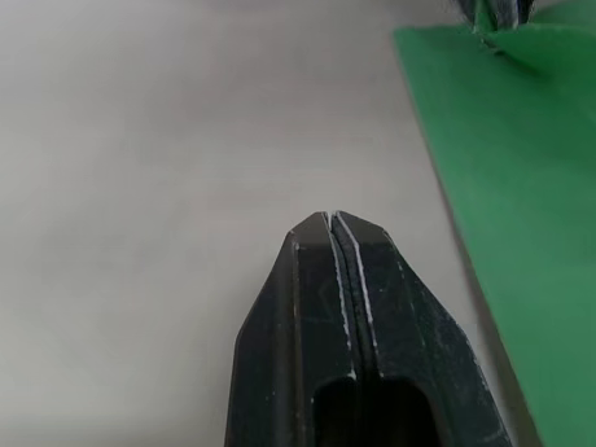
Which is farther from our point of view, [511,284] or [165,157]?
[165,157]

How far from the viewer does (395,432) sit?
0.06m

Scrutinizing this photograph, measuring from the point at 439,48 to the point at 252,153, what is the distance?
7.1 centimetres

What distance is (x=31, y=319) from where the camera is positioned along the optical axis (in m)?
0.12

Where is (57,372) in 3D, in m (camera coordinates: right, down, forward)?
(-0.050, 0.031, 0.107)

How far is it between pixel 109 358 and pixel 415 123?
0.10 metres

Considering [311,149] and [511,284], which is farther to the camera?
[311,149]

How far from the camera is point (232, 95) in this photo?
0.513ft

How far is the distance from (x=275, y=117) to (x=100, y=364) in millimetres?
81

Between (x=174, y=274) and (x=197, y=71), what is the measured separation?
0.08 metres

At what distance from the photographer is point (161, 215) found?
0.13 metres

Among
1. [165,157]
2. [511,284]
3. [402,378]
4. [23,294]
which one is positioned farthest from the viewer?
[165,157]

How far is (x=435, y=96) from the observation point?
0.14 m

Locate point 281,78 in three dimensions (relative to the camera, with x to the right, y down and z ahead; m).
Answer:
(-0.005, -0.046, 0.159)

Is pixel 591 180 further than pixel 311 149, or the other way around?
pixel 311 149

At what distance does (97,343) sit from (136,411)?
0.02 metres

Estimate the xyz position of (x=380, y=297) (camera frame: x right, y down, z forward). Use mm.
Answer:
(11, 10, 69)

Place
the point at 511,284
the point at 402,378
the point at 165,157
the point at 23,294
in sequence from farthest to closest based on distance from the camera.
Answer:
the point at 165,157
the point at 23,294
the point at 511,284
the point at 402,378

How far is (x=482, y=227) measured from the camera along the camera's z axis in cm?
10.5

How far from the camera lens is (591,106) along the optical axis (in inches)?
4.80

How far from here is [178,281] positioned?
11.7 centimetres

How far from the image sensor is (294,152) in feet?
0.45

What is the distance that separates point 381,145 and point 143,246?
66 mm
